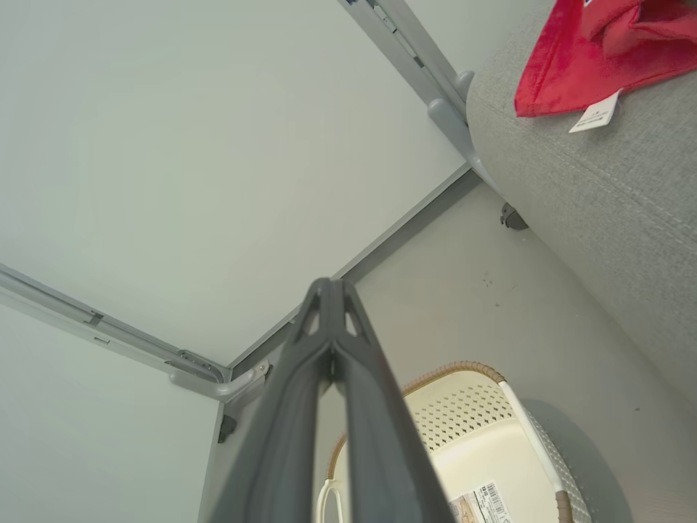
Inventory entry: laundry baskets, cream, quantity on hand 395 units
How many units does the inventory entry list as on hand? The entry lists 395 units on hand.
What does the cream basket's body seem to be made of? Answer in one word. Plastic
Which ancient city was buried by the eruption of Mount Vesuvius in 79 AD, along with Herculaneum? Pompeii was buried by that eruption.
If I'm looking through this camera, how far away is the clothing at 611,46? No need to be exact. 23cm
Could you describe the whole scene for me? A grey gripper points down toward a cream basket with a tan rim on a grey floor. To the right, a red piece of fabric with a white tag lies on a grey upholstered surface. White panels with grey frames stand along the left and back.
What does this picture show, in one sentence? It shows a gripper above a cream basket on the floor, with red fabric on a grey cushioned surface nearby and white panels behind.
